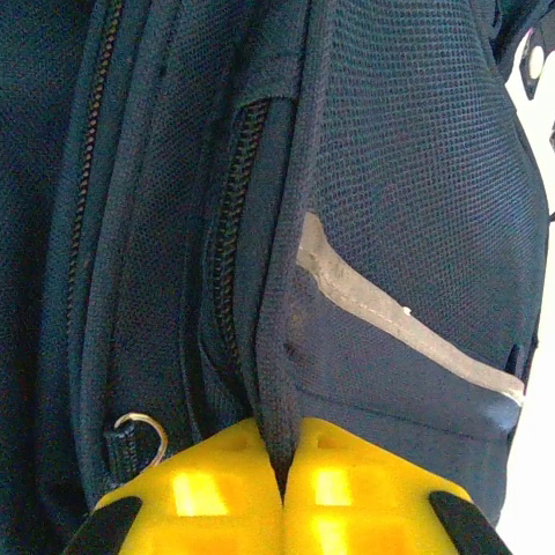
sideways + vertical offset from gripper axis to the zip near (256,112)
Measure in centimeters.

Shift 0.6 centimeters to the left and 6.3 centimeters up.

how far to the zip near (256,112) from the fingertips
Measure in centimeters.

6.5 centimeters away.

